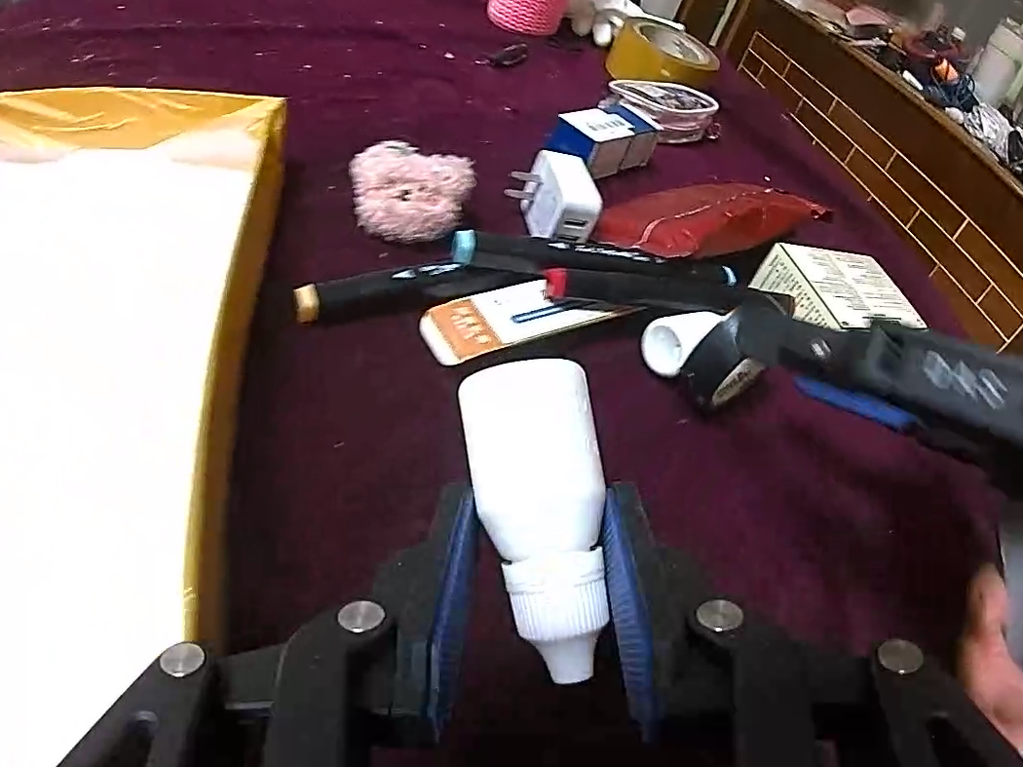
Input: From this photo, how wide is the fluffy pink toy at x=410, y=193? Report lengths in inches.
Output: My estimate is 2.2 in.
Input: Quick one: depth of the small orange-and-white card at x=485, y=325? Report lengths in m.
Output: I'd estimate 0.241 m.
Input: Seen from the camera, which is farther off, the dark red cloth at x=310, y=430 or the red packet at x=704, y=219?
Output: Looks like the red packet.
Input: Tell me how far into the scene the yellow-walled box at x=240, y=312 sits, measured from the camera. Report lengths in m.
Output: 0.195 m or so.
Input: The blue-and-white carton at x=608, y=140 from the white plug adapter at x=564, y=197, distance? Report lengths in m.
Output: It's about 0.095 m.
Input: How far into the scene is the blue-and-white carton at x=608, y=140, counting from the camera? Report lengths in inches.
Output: Depth: 14.1 in.
